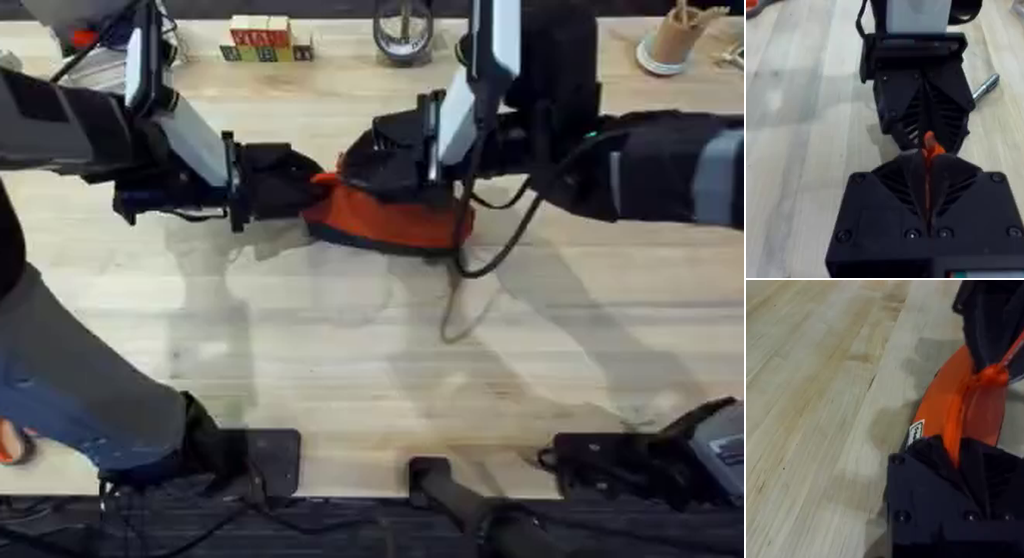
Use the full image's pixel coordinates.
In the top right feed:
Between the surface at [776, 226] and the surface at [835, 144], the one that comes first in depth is the surface at [776, 226].
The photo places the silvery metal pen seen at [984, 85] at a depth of 41.0 cm.
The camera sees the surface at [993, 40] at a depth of 49.4 cm.
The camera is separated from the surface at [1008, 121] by 38.7 cm.
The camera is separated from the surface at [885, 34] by 25.3 cm.
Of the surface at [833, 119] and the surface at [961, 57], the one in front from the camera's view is the surface at [961, 57].
